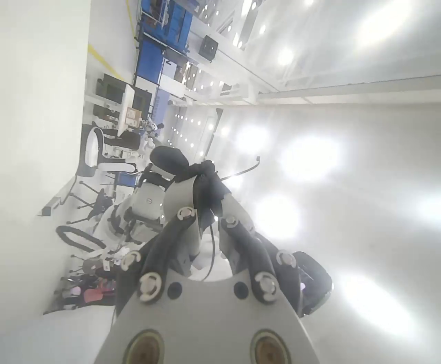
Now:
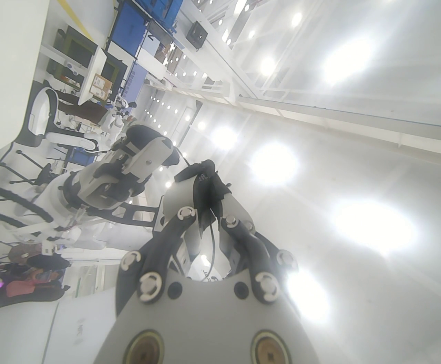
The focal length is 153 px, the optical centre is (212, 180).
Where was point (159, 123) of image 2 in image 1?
[185, 137]
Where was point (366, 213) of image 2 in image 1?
out of view
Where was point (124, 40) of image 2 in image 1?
[147, 72]
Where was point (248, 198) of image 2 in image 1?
[285, 197]
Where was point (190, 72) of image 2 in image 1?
[207, 84]
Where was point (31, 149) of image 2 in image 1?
[89, 179]
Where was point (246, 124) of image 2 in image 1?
[271, 120]
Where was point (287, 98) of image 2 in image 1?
[313, 83]
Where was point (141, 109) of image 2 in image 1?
[168, 128]
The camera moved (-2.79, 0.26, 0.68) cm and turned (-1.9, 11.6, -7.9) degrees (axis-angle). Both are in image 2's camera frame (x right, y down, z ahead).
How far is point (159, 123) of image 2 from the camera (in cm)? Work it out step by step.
Same point in image 1: (185, 137)
Lens distortion: small
Corrected for the turn = (185, 137) rotated by (1.9, -11.6, 7.9) degrees = (158, 123)
Shift in x = 158 − 159 = -1 px, too small to triangulate
Depth ≈ 732.8 cm
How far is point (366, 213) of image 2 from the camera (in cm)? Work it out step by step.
Same point in image 1: out of view, so can't triangulate
Depth ≈ 276.7 cm
